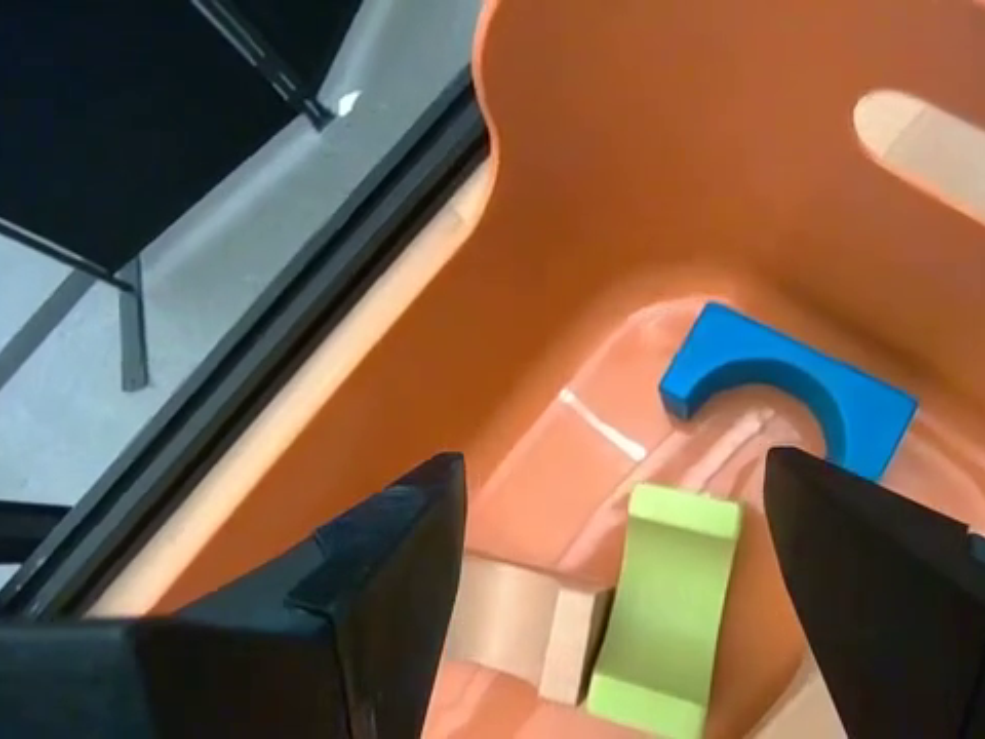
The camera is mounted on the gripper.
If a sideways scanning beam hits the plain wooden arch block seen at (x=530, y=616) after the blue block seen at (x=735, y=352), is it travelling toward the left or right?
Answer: left
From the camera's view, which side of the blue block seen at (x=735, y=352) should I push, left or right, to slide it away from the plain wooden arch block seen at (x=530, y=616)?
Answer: left
